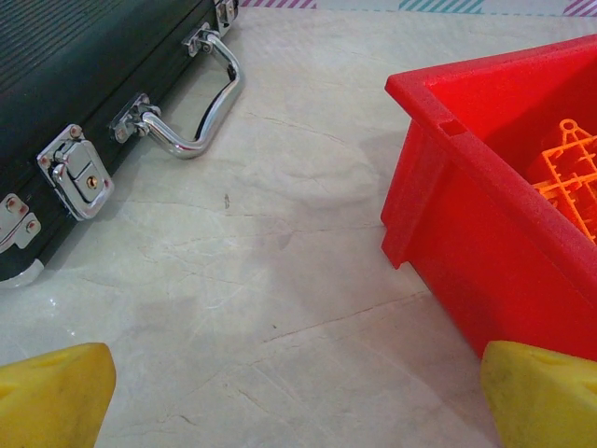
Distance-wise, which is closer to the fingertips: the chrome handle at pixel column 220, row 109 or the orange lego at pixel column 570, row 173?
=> The orange lego.
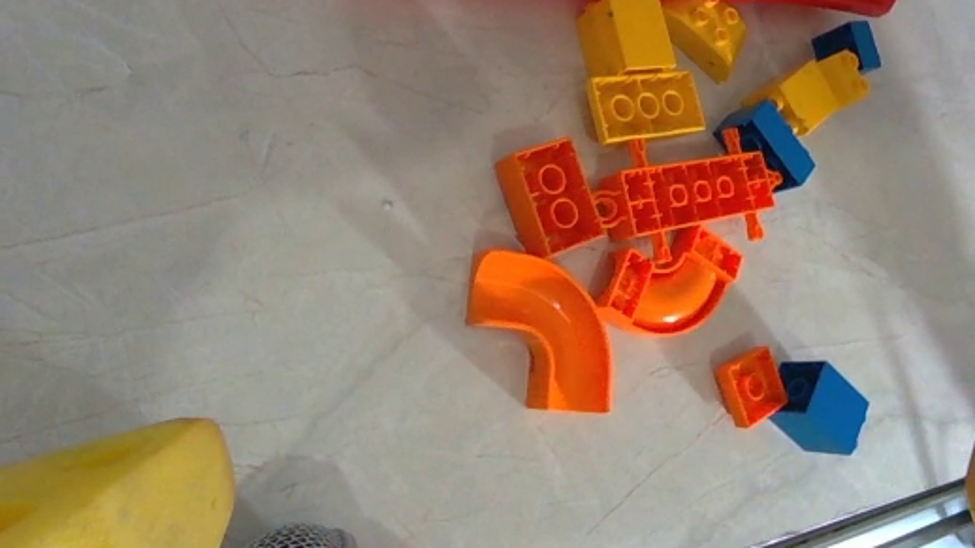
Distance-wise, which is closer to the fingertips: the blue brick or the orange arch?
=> The orange arch.
